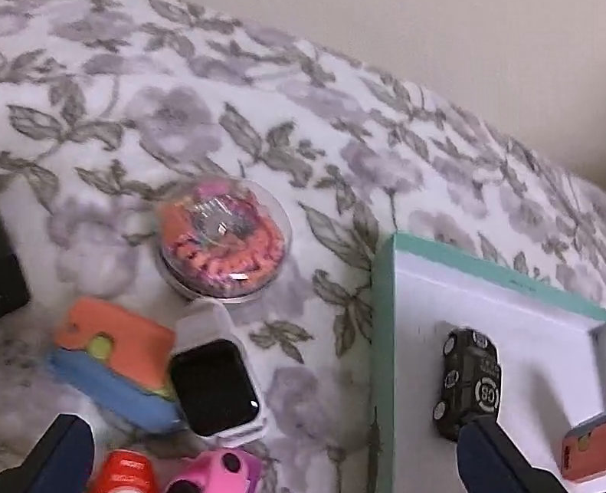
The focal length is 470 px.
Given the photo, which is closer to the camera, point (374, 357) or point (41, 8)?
point (374, 357)

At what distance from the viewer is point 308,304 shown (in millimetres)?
263

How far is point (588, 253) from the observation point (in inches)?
16.36

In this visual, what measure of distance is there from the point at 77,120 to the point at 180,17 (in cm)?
18.1

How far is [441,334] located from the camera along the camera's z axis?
282 millimetres

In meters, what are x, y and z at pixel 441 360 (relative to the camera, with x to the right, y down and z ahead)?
(0.084, 0.067, 0.270)

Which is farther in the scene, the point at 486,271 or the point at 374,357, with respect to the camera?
the point at 486,271

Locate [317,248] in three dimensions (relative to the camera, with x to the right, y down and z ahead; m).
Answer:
(0.009, 0.001, 0.289)

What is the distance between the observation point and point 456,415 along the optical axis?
0.228 meters

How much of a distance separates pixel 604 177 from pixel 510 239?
0.286 m

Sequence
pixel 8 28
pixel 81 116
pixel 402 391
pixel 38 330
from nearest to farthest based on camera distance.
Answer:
pixel 38 330 < pixel 402 391 < pixel 81 116 < pixel 8 28

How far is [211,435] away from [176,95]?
237 millimetres

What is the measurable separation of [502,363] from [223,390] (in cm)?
19.9

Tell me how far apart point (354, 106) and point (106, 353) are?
298 mm

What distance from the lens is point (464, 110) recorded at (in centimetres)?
47.4

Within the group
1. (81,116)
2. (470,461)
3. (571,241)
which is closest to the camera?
(470,461)

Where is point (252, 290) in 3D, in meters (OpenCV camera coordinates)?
(-0.026, 0.022, 0.238)

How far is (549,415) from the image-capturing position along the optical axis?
27.7 cm

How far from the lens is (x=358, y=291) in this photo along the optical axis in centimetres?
28.2

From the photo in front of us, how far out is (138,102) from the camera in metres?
0.300

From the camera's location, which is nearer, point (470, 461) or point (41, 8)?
point (470, 461)

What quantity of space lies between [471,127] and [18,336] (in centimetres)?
44.1

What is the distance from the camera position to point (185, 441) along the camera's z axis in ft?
0.642
